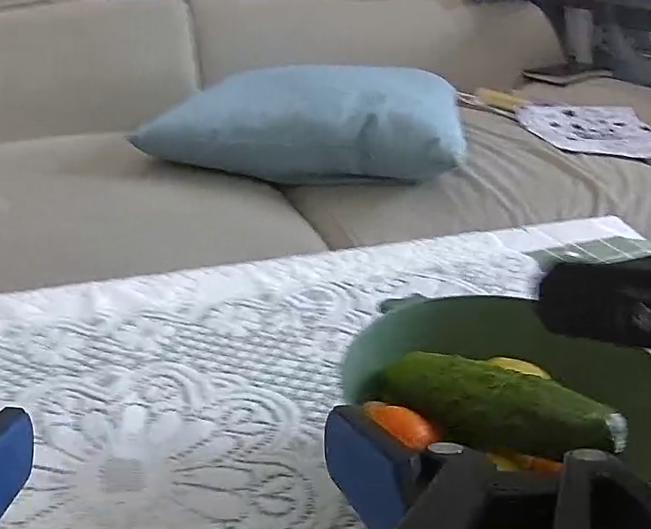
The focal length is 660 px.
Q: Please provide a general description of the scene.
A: The scene shows a beige sofa with a light blue pillow resting on it, behind a surface covered with a white, lace-patterned cloth. A green container on the cloth holds a long green vegetable along with orange and yellow items. Parts of a gripper with dark blue pads are visible at the edges of the view.
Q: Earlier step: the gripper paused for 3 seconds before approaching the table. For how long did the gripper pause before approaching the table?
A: 3 seconds.
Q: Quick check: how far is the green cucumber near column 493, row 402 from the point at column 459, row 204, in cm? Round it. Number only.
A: 56
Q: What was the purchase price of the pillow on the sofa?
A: The purchase price of the pillow cannot be determined from the photo.
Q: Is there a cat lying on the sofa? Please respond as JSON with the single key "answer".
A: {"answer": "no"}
